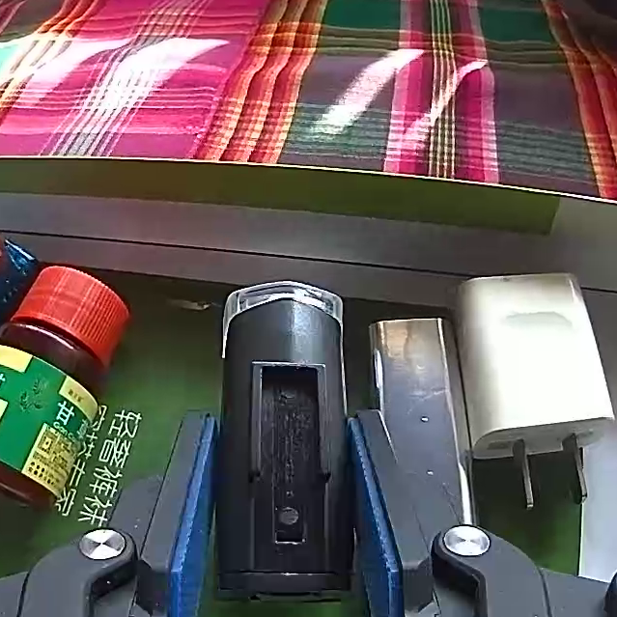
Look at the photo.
(1) If a reach ended at the black cylinder at (x=281, y=480) instead of the bottle at (x=24, y=415), which way must the arm go to fix it, right or left?
(a) right
(b) left
Solution: b
(2) Trading the positions of the bottle at (x=24, y=415) and the black cylinder at (x=281, y=480), which of them, the bottle at (x=24, y=415) or the black cylinder at (x=281, y=480), moves to the right?
(a) the black cylinder
(b) the bottle
Solution: b
